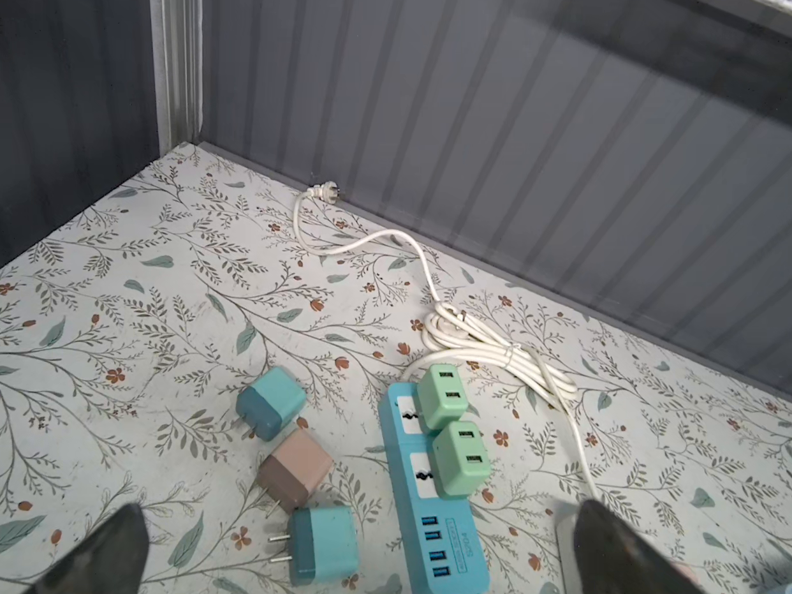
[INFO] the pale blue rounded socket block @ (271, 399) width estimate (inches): 2
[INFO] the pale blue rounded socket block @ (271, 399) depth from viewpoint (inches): 14
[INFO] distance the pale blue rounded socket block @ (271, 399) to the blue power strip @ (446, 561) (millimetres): 173
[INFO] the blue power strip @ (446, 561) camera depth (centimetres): 31
